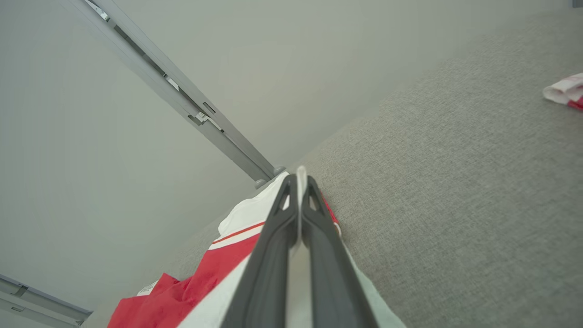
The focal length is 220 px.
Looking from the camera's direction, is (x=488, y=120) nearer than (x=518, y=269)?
No

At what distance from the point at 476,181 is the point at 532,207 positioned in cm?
3.4

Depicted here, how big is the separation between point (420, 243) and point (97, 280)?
43.51 inches

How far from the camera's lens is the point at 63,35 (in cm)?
46.1

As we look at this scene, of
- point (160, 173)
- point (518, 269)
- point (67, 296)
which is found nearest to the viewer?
point (518, 269)

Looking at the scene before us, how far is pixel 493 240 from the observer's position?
12.3 centimetres

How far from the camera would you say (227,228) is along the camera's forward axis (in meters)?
0.291

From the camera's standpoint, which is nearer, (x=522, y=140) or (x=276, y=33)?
(x=522, y=140)

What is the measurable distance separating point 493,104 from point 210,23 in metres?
0.527

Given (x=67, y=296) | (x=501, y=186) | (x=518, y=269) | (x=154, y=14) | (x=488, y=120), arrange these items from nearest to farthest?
(x=518, y=269) → (x=501, y=186) → (x=488, y=120) → (x=154, y=14) → (x=67, y=296)

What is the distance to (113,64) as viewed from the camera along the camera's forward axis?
1.644 ft

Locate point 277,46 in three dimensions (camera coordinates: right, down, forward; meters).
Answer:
(-0.031, -0.267, 0.519)

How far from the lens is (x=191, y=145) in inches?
23.97

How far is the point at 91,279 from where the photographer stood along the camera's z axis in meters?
0.793

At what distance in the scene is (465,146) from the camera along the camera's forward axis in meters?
0.177

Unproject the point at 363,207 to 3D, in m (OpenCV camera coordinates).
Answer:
(0.063, 0.041, 0.196)

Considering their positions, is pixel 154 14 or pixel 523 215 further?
pixel 154 14

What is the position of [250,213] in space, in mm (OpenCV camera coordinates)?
(-51, 66, 285)

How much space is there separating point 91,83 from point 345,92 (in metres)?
0.615

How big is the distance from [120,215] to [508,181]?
2.861 feet

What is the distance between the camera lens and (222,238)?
273 millimetres

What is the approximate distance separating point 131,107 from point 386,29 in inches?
25.29

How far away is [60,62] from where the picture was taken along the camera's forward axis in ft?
1.587
